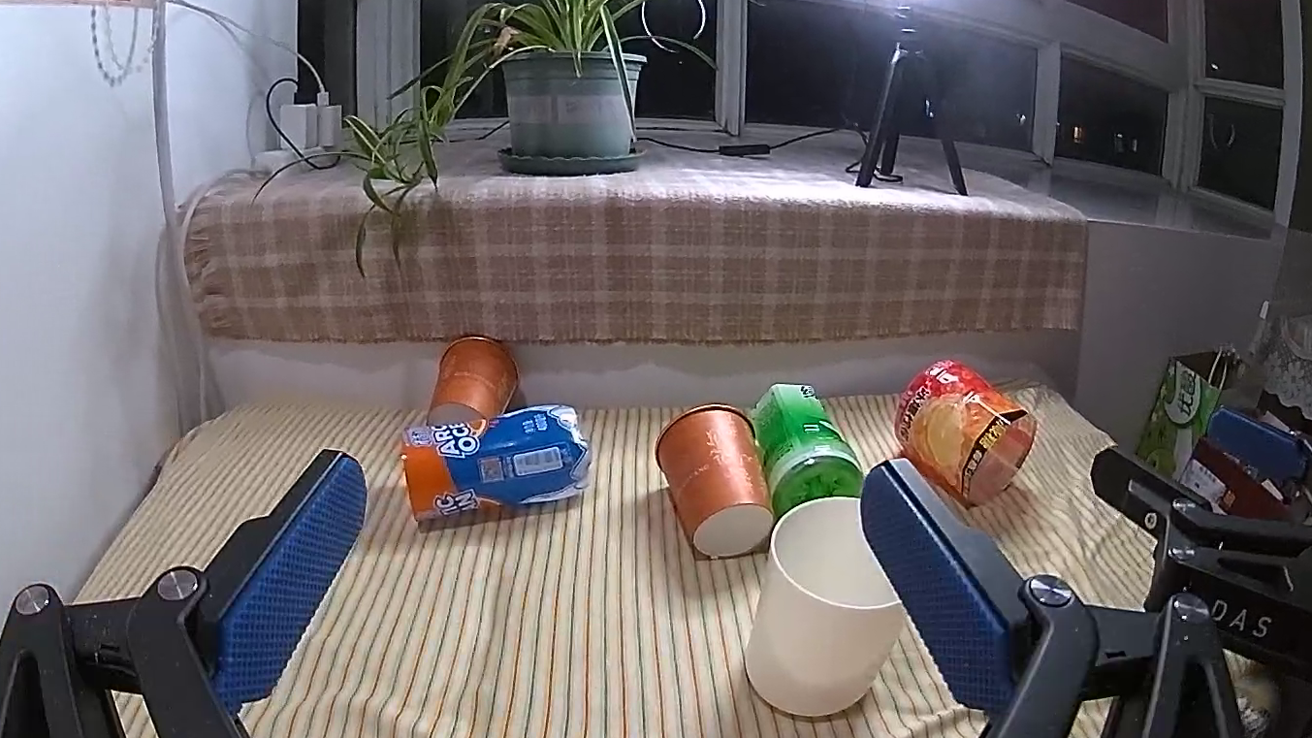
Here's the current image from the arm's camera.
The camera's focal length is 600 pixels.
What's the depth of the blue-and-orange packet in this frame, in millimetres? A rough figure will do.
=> 361mm
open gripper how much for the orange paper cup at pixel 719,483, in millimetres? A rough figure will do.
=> 60mm
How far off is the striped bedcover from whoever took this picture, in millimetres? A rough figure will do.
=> 272mm
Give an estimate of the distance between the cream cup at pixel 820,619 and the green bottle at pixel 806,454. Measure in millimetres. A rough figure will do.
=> 155mm
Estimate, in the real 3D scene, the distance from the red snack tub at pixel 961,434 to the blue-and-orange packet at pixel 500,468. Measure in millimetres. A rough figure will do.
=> 319mm
